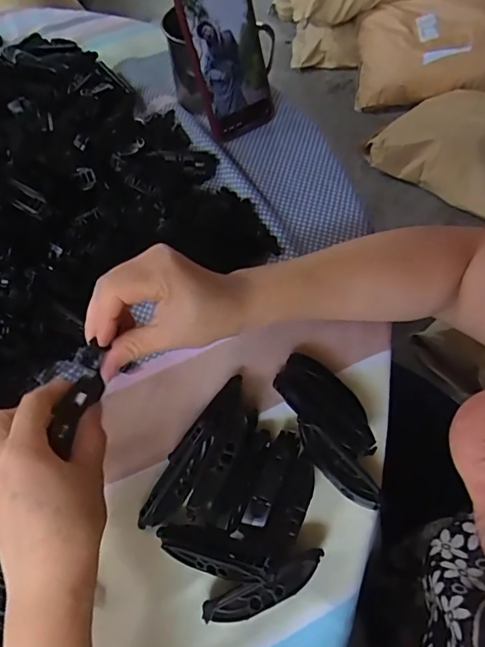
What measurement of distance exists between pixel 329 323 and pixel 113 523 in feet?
0.715

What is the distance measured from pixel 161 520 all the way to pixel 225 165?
352 millimetres

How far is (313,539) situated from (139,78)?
1.863 ft

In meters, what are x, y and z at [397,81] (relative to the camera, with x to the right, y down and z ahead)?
(0.569, -0.889, 1.821)

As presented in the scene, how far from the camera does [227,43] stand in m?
0.505

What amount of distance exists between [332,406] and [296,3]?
7.264ft

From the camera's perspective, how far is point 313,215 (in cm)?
48.2

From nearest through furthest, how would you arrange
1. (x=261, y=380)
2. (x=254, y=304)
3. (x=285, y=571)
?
(x=285, y=571) < (x=254, y=304) < (x=261, y=380)

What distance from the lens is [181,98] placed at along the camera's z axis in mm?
597

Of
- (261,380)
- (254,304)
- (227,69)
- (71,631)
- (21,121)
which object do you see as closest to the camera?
(71,631)

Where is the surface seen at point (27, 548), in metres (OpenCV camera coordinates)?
(-0.110, 0.115, 0.255)

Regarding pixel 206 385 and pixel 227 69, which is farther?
pixel 227 69

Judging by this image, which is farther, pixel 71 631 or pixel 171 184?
pixel 171 184

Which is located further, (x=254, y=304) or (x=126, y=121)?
(x=126, y=121)

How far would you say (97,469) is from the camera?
0.962 ft

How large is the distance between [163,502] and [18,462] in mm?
107

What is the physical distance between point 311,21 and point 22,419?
6.628 feet

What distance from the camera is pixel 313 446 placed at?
35.0 centimetres

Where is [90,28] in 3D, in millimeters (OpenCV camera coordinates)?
(-219, -426, 717)

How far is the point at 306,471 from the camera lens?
0.339 metres

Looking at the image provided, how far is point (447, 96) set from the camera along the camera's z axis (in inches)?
69.84

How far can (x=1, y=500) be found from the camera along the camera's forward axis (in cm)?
26.4

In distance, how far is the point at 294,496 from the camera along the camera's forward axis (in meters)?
0.331
